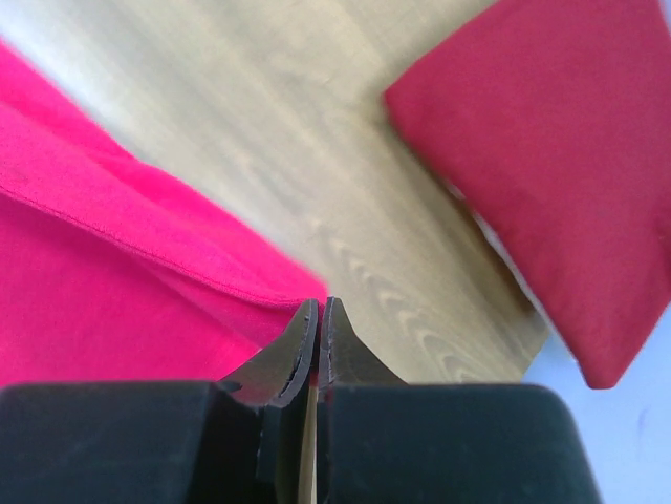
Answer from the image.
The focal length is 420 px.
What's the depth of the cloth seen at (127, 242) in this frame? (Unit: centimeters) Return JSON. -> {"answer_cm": 18.4}
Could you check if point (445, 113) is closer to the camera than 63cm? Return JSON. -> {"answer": true}
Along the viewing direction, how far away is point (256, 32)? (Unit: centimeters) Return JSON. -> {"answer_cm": 25.1}
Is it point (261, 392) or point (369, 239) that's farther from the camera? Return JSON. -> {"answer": "point (369, 239)"}
